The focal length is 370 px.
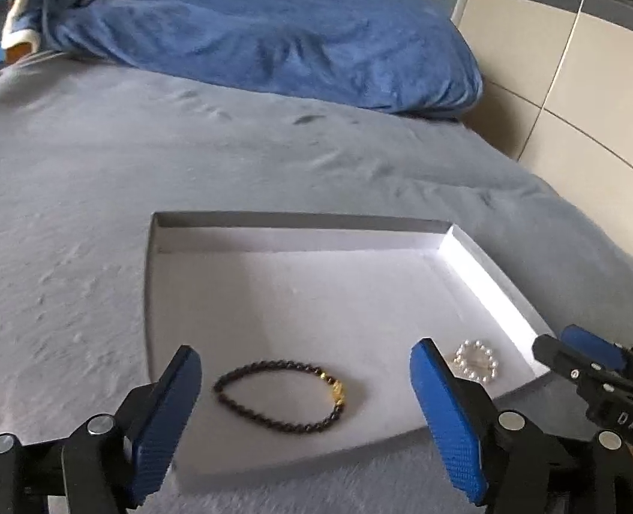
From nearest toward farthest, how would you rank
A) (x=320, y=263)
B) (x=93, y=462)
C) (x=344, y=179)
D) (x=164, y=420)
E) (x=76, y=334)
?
(x=93, y=462) < (x=164, y=420) < (x=76, y=334) < (x=320, y=263) < (x=344, y=179)

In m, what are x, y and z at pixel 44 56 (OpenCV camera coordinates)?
(-0.618, -0.459, 0.580)

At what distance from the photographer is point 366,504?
159mm

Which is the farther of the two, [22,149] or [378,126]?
[378,126]

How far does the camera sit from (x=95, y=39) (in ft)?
2.188

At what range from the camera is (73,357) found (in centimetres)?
17.7

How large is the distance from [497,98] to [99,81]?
1.679 meters

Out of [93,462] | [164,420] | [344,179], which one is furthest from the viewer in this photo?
[344,179]

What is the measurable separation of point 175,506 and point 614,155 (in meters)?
1.541

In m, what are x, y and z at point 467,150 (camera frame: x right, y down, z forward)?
(0.376, -0.263, 0.840)

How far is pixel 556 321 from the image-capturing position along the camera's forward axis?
1.129ft

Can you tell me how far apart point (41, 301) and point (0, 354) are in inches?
1.99

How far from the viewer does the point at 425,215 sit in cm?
45.9

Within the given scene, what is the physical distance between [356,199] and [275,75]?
60.2 cm

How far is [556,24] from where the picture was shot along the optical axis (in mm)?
1134

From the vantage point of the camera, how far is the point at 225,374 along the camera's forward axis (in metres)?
0.197

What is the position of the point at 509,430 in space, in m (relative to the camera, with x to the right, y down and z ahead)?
(0.044, 0.039, 0.069)

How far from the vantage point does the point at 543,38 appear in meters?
1.220

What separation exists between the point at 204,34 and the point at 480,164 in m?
0.745

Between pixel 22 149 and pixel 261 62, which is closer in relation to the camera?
pixel 22 149

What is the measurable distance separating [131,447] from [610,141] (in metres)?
1.558

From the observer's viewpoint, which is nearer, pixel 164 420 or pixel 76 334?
pixel 164 420

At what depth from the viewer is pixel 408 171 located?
0.587 meters
